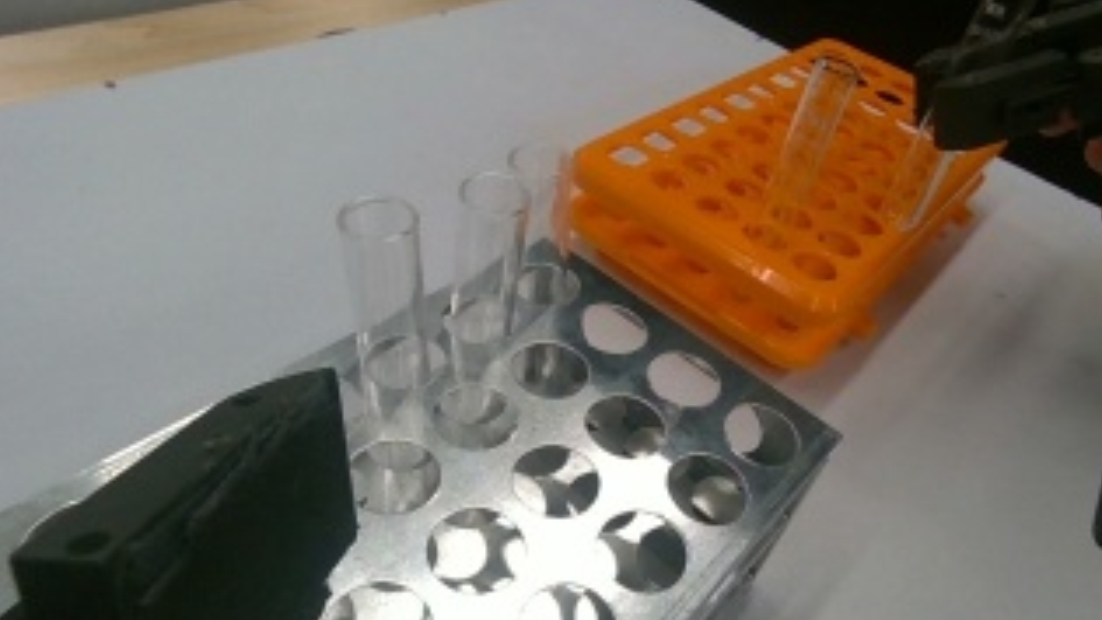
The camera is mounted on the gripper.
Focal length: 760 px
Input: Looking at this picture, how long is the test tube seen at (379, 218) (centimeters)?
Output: Around 4.7 centimeters, longest side.
